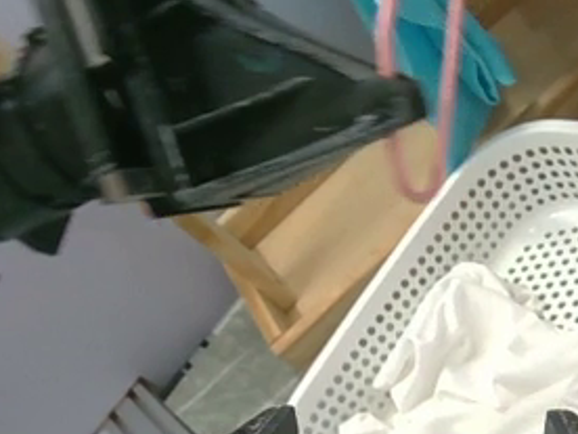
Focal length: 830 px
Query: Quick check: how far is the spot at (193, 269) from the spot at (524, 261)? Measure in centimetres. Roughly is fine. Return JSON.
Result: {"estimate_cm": 39}
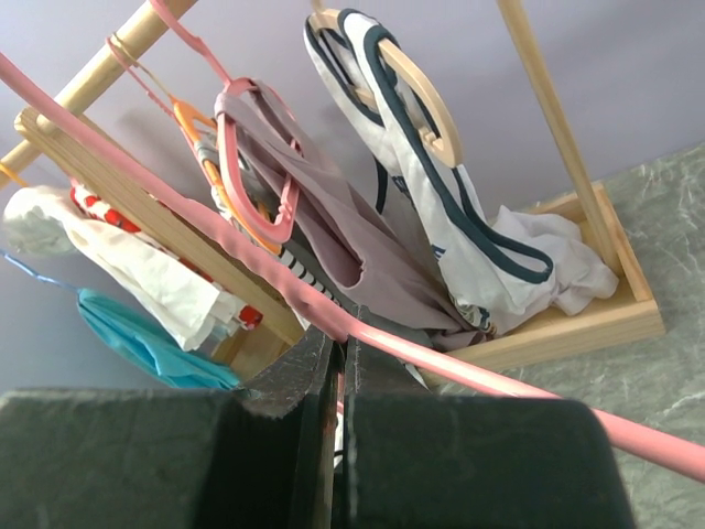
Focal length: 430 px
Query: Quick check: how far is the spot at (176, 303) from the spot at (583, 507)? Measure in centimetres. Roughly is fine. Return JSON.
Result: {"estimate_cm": 61}
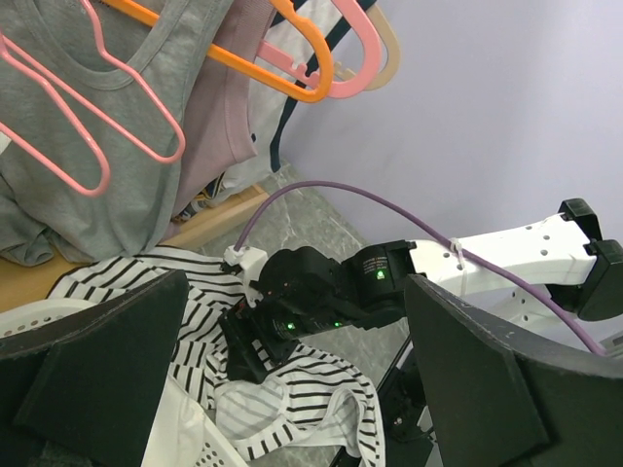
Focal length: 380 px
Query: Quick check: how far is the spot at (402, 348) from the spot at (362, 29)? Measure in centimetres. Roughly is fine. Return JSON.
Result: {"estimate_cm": 60}
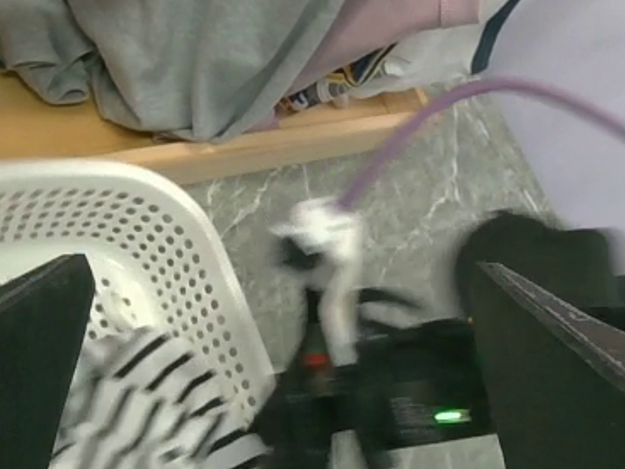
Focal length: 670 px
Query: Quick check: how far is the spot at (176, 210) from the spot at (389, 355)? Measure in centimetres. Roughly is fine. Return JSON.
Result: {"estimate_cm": 21}
